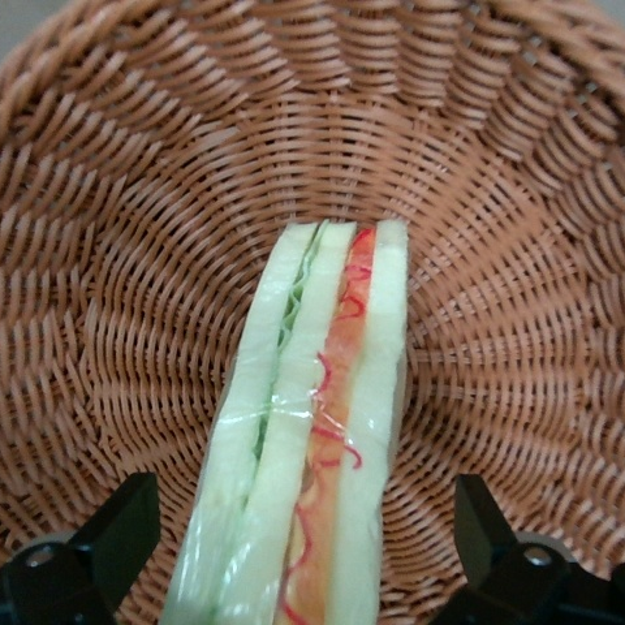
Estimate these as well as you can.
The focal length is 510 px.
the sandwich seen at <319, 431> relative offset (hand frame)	0.4 cm to the right; 2.6 cm up; 2.2 cm back.
